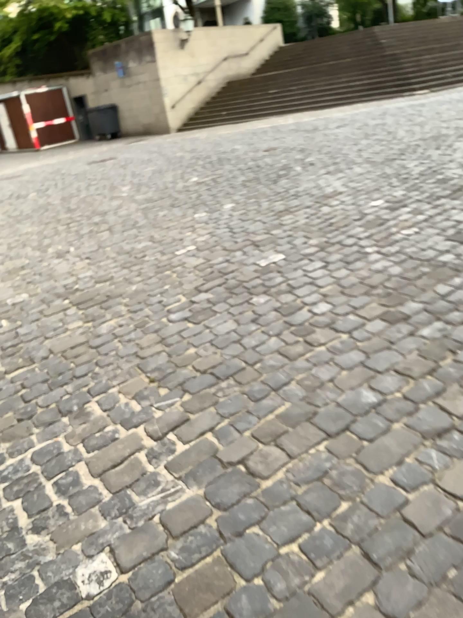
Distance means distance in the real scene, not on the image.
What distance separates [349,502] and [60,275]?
3.49 metres

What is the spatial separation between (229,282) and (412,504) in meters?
2.20

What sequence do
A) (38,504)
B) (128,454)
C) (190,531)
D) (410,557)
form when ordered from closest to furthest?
(410,557) < (190,531) < (38,504) < (128,454)

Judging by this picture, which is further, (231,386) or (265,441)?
(231,386)

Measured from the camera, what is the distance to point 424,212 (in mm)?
4176

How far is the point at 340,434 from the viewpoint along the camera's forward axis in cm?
203

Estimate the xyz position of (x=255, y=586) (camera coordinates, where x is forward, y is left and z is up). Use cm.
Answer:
(152, -7, -82)

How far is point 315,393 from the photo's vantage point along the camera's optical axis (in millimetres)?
2307

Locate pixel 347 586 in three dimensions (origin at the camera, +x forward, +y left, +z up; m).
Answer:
(1.47, -0.33, -0.79)

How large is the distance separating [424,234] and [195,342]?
1.94 meters

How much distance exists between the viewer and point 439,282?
3020 millimetres

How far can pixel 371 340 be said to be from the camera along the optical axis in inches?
103

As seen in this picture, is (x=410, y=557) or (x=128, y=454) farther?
(x=128, y=454)

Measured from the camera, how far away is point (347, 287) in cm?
321

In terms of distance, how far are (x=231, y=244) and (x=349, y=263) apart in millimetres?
1218

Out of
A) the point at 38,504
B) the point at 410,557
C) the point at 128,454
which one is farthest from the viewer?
the point at 128,454

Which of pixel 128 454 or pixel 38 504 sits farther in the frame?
pixel 128 454

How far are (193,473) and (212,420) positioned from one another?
32 cm

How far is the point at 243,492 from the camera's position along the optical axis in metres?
1.85

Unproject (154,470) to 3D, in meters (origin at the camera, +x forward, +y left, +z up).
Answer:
(2.05, 0.31, -0.64)

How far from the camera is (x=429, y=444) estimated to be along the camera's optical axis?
6.20 ft

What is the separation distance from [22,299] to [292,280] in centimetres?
212

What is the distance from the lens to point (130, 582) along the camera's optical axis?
1.62m
